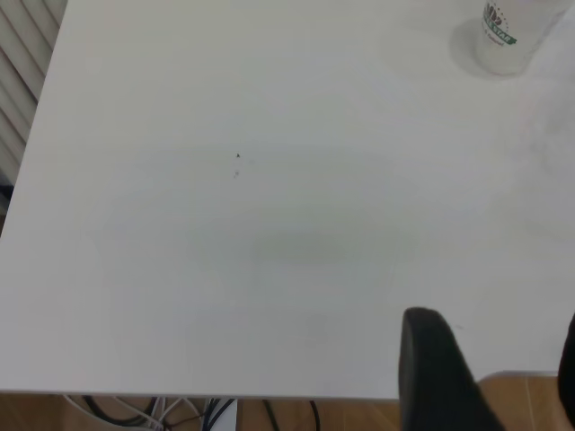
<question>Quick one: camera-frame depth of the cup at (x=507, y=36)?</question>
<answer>Around 0.541 m.</answer>
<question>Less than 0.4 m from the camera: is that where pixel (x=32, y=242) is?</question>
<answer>no</answer>
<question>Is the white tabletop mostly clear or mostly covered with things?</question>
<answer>The tabletop is mostly clear.</answer>
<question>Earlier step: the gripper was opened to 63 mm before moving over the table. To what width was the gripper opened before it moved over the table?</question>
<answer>It was opened to 63 mm.</answer>
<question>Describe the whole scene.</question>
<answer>A mostly empty white table fills the view, with a white cup bearing a green and dark print near the top right corner. Dark gripper fingers reach in at the lower right. Below the table's near edge, several cables lie over a brown floor.</answer>
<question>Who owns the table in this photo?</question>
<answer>The photo can't tell us that.</answer>
